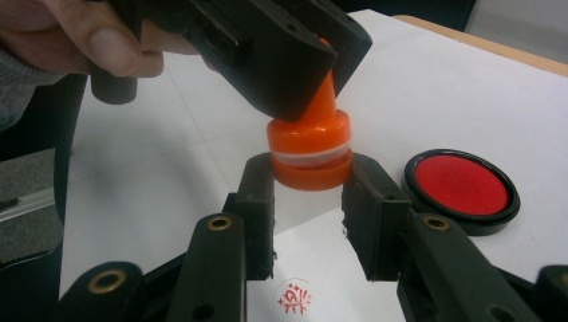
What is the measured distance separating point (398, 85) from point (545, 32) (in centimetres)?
144.5

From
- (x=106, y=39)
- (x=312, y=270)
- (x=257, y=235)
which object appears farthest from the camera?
(x=312, y=270)

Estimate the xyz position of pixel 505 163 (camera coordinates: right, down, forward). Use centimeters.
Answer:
(17.1, 0.2, 22.2)

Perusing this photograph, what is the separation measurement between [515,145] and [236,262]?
0.270 m

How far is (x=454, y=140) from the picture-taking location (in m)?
0.244

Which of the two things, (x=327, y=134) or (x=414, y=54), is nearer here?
(x=327, y=134)

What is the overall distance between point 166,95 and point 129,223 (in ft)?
0.540

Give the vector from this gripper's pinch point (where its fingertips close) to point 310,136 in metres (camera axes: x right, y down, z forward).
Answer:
(-0.001, -0.014, -0.028)

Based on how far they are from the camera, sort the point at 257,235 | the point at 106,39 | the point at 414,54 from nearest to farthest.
1. the point at 257,235
2. the point at 106,39
3. the point at 414,54

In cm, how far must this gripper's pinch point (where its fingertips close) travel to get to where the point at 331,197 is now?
9.3

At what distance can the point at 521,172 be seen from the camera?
0.702 ft

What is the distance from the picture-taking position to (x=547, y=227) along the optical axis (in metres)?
0.177

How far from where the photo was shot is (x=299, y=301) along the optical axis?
0.148 m

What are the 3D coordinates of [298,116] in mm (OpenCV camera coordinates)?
(4, -13, 86)

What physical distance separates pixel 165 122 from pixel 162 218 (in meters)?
0.115

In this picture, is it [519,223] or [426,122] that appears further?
[426,122]

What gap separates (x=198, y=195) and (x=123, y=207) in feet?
0.166

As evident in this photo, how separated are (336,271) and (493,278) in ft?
0.381

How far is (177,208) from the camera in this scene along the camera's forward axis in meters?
0.196

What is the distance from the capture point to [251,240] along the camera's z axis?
7.3 cm

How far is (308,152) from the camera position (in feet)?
0.278

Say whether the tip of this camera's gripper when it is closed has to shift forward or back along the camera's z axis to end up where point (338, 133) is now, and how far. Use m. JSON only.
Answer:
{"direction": "back", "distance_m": 0.028}

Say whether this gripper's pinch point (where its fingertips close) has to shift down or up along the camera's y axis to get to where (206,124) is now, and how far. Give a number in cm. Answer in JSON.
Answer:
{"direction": "up", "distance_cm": 4.0}

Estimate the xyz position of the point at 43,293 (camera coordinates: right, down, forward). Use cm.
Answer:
(-20.7, 11.4, 24.9)

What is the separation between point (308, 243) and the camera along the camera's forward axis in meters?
0.173

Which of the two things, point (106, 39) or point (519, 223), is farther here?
point (519, 223)

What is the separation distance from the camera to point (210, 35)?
101mm
